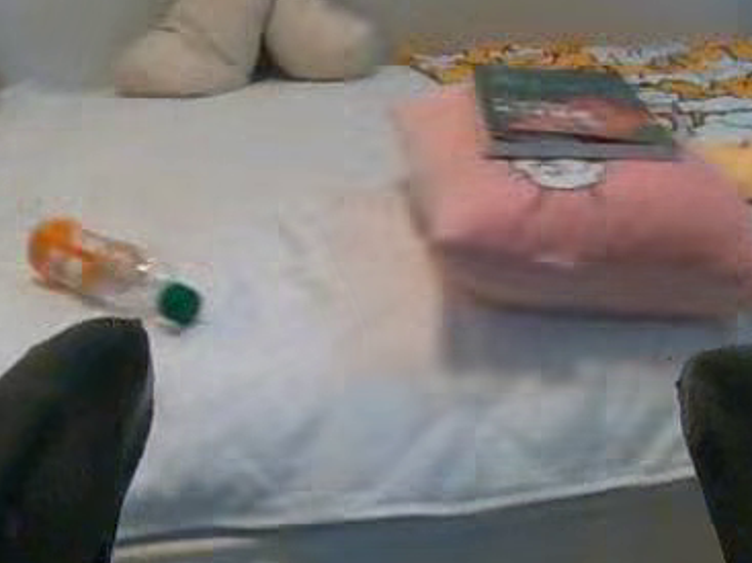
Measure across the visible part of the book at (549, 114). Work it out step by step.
Actual span ≈ 14.3 cm
Edge pixels: (480, 110), (658, 121)
Apparent span = √((658 - 480)² + (121 - 110)²) = 178 px
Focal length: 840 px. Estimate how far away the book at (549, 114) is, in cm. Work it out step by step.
Depth = focal length · actual span / apparent span = 840 · 14.3 / 178 = 67.5 cm
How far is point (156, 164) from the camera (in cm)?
105.1
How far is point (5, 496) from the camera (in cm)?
6.6
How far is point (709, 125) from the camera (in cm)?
109.0
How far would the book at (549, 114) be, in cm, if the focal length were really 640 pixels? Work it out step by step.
Depth = focal length · actual span / apparent span = 640 · 14.3 / 178 = 51.4 cm
